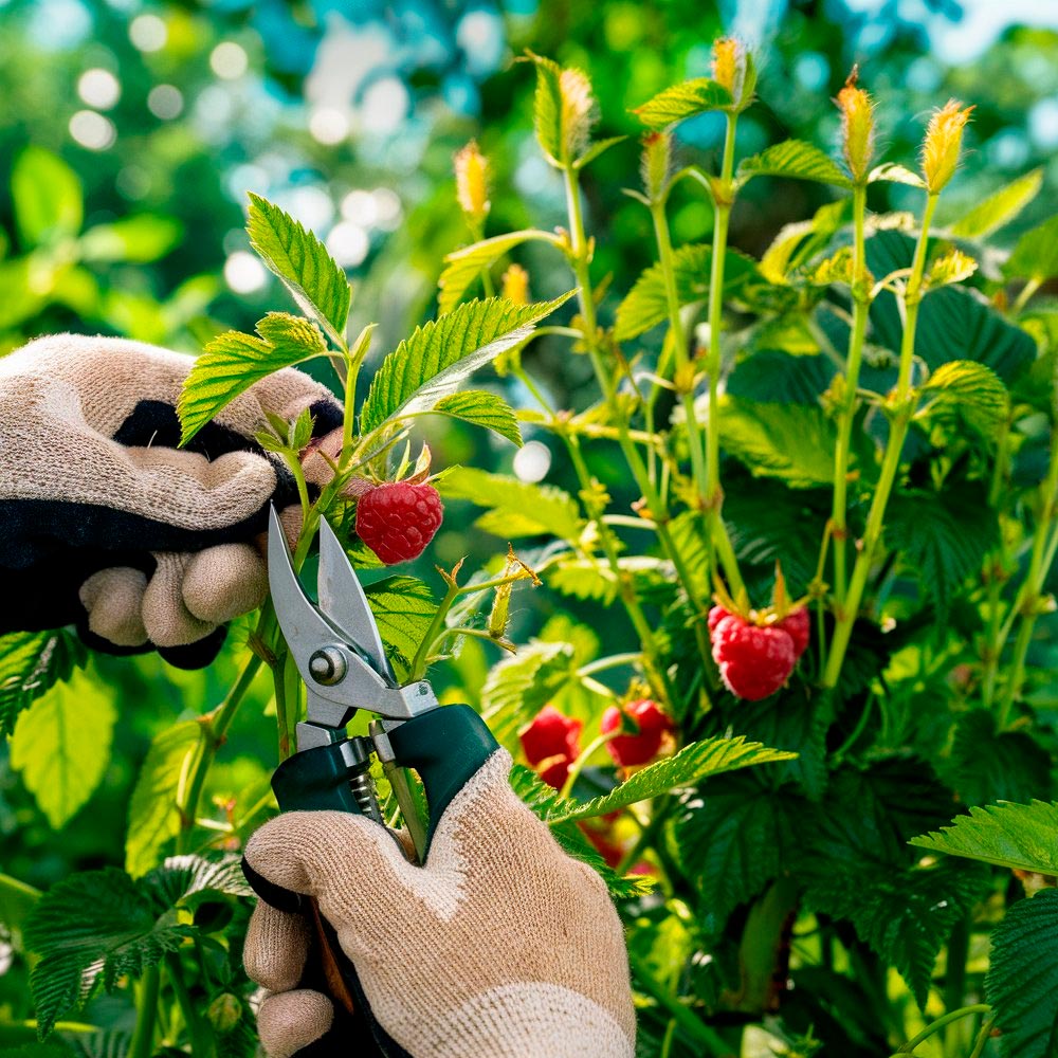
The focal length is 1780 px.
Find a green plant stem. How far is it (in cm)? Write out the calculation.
Position in the image: (626, 449)
Endpoints: (563, 169), (677, 703)
Span in pixels = √((677 − 563)² + (703 − 169)²) = 546 px
Physical span ≈ 17.5 cm
Distance = focal length × physical span / span in pixels = 1780 × 17.5 / 546 = 57.1 cm
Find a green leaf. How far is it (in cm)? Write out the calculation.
Position in the image: (675, 773)
Endpoints: (548, 818), (796, 754)
Span in pixels = √((796 − 548)² + (818 − 754)²) = 256 px
Physical span ≈ 6.4 cm
Distance = focal length × physical span / span in pixels = 1780 × 6.4 / 256 = 44.5 cm
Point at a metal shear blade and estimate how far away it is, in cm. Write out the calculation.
Position in the image: (335, 642)
Endpoints: (272, 509), (384, 716)
Span in pixels = √((384 − 272)² + (716 − 509)²) = 235 px
Physical span ≈ 5.5 cm
Distance = focal length × physical span / span in pixels = 1780 × 5.5 / 235 = 41.7 cm
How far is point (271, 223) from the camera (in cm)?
42.3
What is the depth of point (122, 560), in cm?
44.9
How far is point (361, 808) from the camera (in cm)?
41.8
